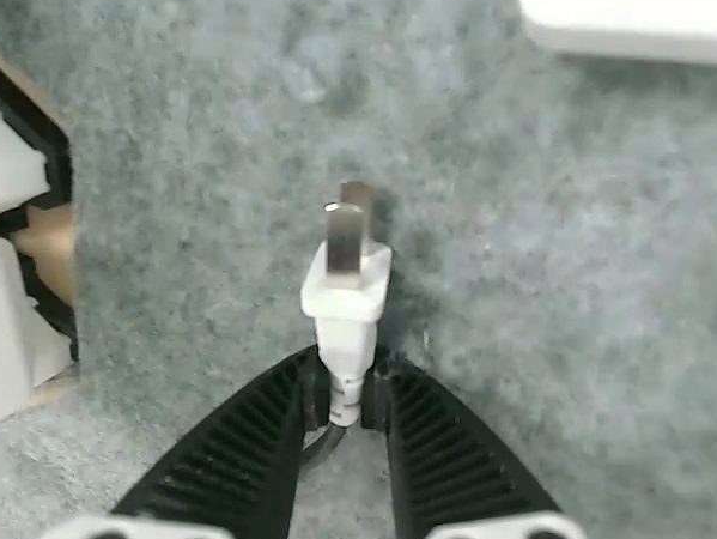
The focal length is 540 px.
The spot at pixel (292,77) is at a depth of 5 in.
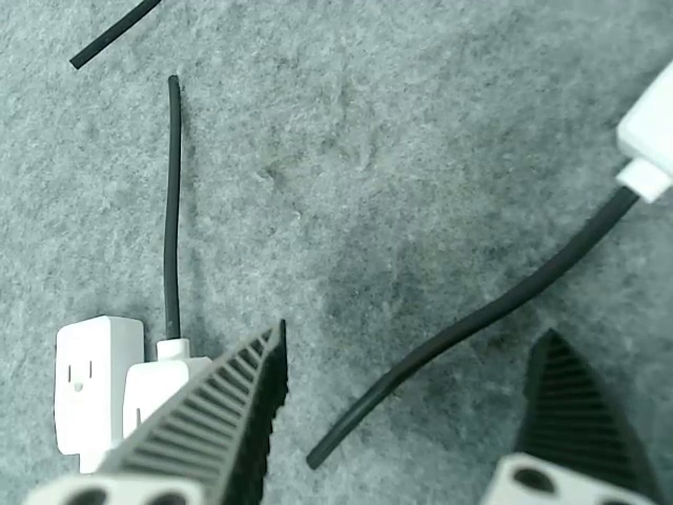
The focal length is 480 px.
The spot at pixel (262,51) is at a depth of 7 in.
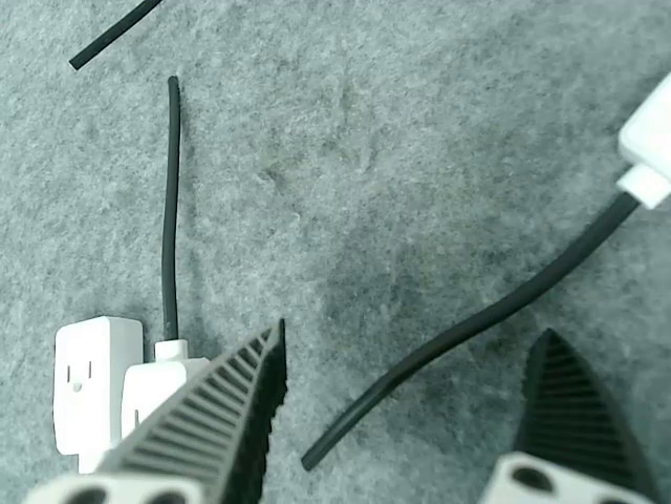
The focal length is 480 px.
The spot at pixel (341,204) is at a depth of 6 in.
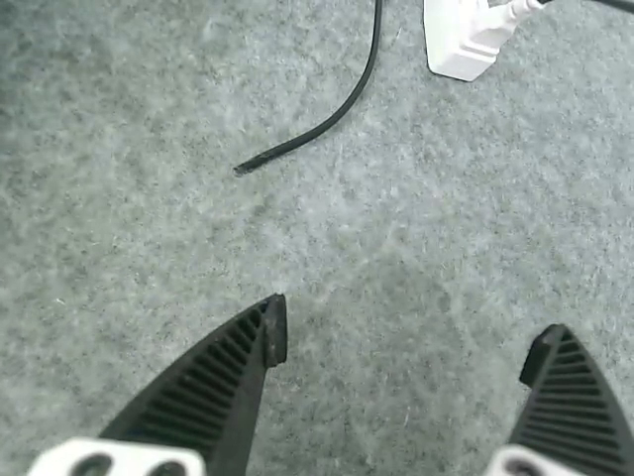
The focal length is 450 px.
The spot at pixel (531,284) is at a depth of 8 in.
